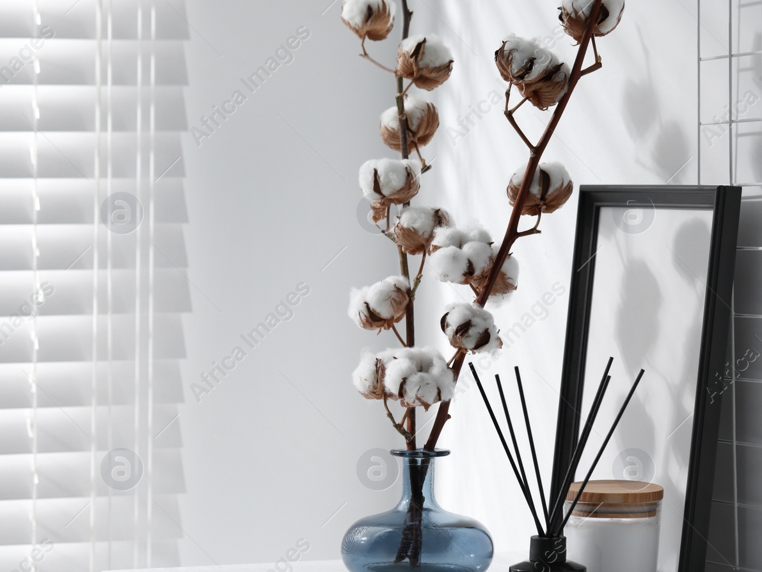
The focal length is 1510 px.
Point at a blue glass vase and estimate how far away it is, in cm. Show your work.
Pixel: (417, 538)
Opposite edges: (342, 547), (487, 530)
Apparent span = √((487 − 342)² + (547 − 530)²) = 146 px
Real span ≈ 12.7 cm
Depth = focal length × real span ÷ apparent span = 1510 × 12.7 ÷ 146 = 131.3 cm
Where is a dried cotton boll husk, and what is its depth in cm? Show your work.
Pixel: (533, 71)
Opposite edges: (502, 44), (562, 97)
Apparent span = √((562 − 502)² + (97 − 44)²) = 80 px
Real span ≈ 6.7 cm
Depth = focal length × real span ÷ apparent span = 1510 × 6.7 ÷ 80 = 126.5 cm
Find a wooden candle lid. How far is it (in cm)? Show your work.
Pixel: (617, 492)
Opposite edges: (567, 492), (662, 492)
Apparent span = 662 − 567 = 95 px
Real span ≈ 7.9 cm
Depth = focal length × real span ÷ apparent span = 1510 × 7.9 ÷ 95 = 125.6 cm
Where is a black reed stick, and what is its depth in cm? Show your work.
Pixel: (502, 441)
Opposite edges: (469, 363), (543, 535)
Apparent span = √((543 − 469)² + (535 − 363)²) = 187 px
Real span ≈ 15.5 cm
Depth = focal length × real span ÷ apparent span = 1510 × 15.5 ÷ 187 = 125.2 cm
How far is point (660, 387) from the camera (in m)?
1.304
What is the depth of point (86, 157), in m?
1.737
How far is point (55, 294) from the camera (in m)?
1.731
